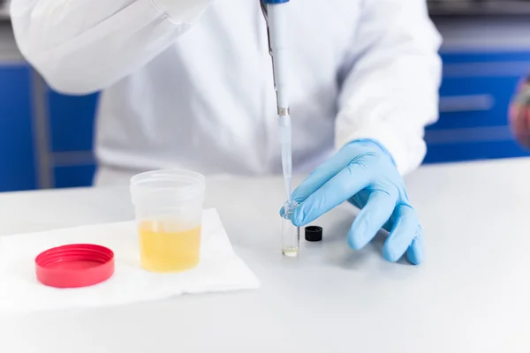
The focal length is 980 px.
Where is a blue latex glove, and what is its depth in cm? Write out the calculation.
Location: (367, 194)
Edge pixels: (319, 167), (422, 242)
Span in the image = √((422 - 319)² + (242 - 167)²) = 127 px
Real span ≈ 10.8 cm
Distance = focal length · real span / span in the image = 980 · 10.8 / 127 = 83.3 cm
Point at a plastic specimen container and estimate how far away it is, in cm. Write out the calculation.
Location: (169, 218)
Edge pixels: (168, 169), (170, 271)
Span in the image = √((170 - 168)² + (271 - 169)²) = 102 px
Real span ≈ 8.0 cm
Distance = focal length · real span / span in the image = 980 · 8.0 / 102 = 76.9 cm
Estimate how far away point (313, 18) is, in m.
1.099
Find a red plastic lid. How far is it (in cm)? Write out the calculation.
Location: (75, 266)
Edge pixels: (36, 269), (113, 262)
Span in the image = √((113 - 36)² + (269 - 262)²) = 77 px
Real span ≈ 6.0 cm
Distance = focal length · real span / span in the image = 980 · 6.0 / 77 = 76.4 cm
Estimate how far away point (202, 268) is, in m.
0.775
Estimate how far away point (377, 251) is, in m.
0.824
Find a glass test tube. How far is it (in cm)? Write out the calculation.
Location: (290, 231)
Edge pixels: (289, 201), (291, 257)
Span in the image = √((291 - 289)² + (257 - 201)²) = 56 px
Real span ≈ 4.7 cm
Distance = focal length · real span / span in the image = 980 · 4.7 / 56 = 82.2 cm
